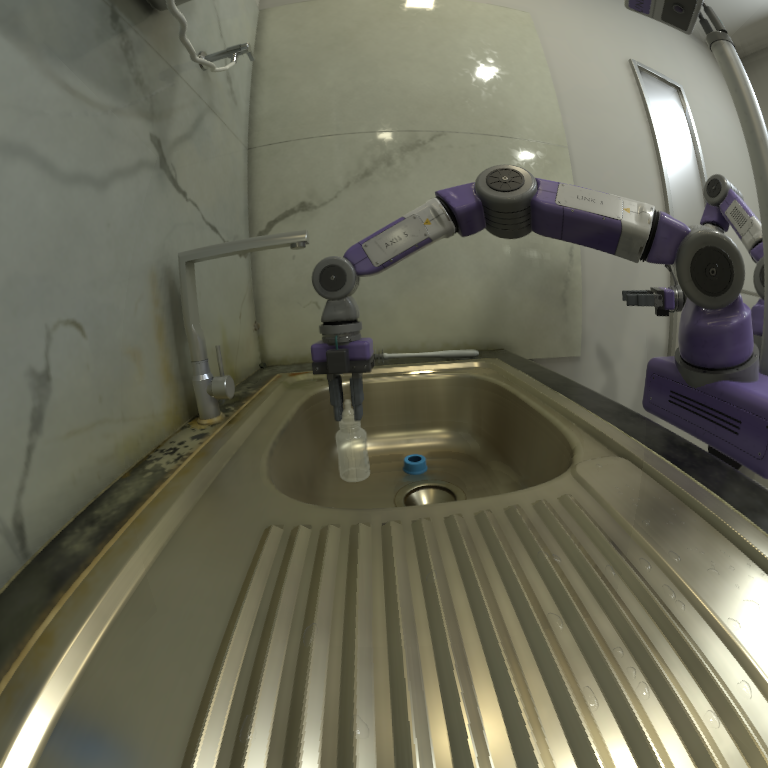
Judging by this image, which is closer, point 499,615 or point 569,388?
point 499,615

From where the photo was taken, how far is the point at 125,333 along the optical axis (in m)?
0.318

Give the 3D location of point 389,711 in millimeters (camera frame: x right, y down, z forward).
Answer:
(2, 145, 98)

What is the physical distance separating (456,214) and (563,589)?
0.468 m

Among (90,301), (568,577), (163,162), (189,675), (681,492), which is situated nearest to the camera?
(189,675)

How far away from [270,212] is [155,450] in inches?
25.38

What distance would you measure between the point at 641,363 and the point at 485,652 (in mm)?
1135

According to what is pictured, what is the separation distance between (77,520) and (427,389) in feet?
2.060

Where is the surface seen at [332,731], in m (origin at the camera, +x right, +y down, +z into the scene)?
(-0.022, 0.150, 0.087)

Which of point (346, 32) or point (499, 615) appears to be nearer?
point (499, 615)

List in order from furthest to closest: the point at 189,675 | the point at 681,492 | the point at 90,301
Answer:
the point at 90,301 → the point at 681,492 → the point at 189,675

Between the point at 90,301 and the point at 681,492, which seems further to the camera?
the point at 90,301

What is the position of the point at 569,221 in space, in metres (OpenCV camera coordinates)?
(0.258, -0.226, 0.380)

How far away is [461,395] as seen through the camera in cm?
67.7

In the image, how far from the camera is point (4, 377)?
0.143 meters

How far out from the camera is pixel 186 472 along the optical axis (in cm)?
30.2

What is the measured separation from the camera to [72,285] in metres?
0.223

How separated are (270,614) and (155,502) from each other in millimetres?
172

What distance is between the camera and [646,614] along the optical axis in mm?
116

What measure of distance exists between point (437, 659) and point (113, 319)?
43.4 centimetres

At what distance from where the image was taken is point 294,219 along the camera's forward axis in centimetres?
74.8

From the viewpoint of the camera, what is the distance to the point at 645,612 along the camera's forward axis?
0.117m

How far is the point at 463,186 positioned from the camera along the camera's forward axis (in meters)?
0.442
